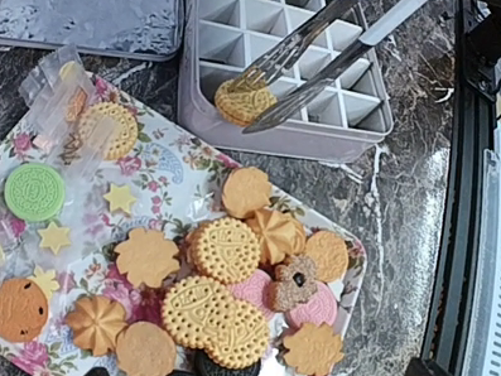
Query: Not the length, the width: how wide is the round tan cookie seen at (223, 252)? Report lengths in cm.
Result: About 5 centimeters.
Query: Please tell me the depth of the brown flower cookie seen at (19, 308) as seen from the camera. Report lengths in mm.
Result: About 241 millimeters.
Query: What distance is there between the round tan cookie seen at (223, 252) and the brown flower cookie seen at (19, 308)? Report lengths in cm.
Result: About 15 centimeters.
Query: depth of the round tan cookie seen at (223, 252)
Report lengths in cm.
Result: About 30 centimeters.
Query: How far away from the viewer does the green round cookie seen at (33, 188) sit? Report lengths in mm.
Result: About 278 millimeters.
